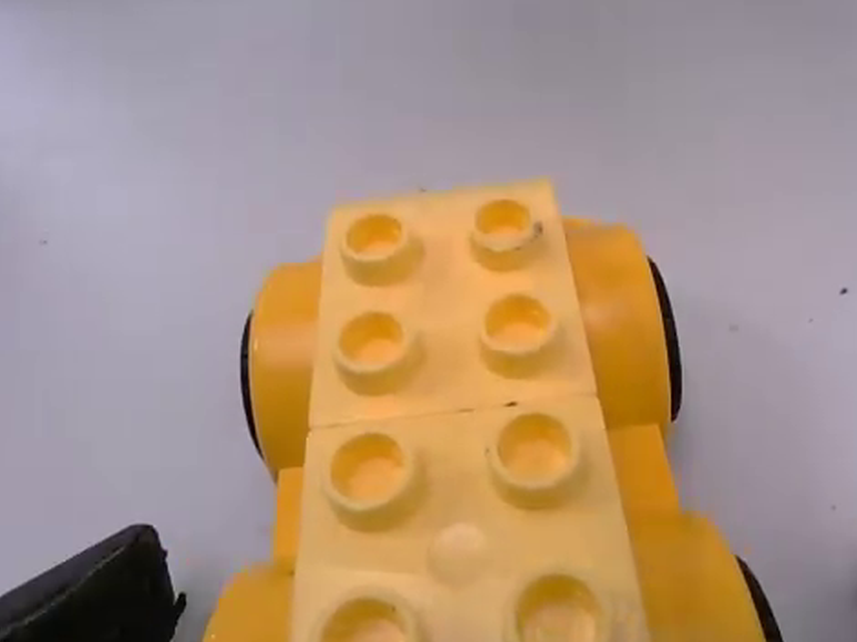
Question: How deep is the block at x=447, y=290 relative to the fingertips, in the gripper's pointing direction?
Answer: roughly 0.9 centimeters

